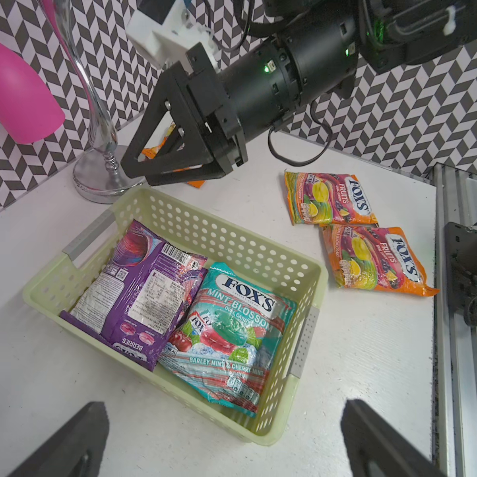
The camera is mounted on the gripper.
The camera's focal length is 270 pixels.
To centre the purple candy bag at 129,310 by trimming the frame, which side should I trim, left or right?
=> right
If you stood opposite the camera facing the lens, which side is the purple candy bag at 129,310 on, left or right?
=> right
